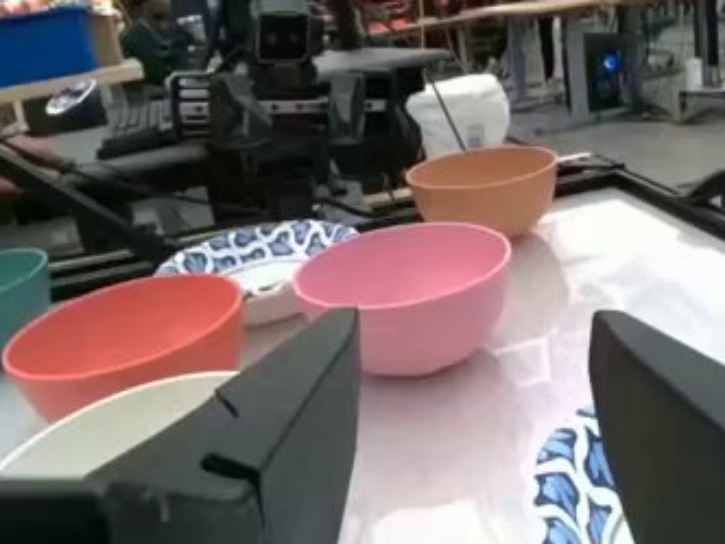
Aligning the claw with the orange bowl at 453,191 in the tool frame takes 27 mm to the right and 119 mm down.
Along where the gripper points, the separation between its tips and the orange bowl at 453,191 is 432 mm.
